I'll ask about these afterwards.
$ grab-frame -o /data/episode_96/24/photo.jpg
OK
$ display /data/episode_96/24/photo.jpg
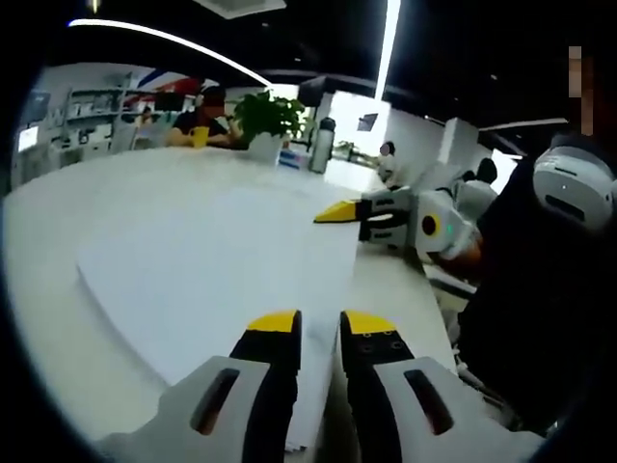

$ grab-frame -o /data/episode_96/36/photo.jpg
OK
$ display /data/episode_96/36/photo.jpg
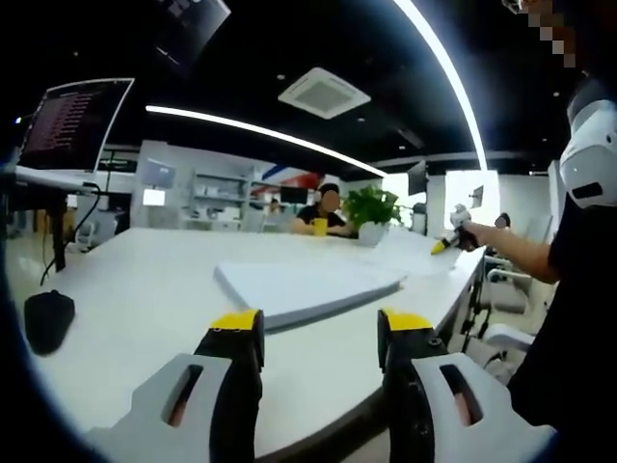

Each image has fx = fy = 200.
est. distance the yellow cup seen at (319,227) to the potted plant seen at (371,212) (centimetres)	51.1
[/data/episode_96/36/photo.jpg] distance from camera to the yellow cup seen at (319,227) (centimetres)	141.0
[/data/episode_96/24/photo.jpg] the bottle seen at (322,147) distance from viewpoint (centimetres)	77.3
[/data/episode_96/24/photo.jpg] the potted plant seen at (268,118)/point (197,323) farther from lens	potted plant seen at (268,118)
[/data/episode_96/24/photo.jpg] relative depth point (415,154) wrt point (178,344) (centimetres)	479.3
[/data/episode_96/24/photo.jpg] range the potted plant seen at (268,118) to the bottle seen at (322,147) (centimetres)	25.0
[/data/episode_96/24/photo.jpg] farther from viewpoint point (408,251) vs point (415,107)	point (415,107)
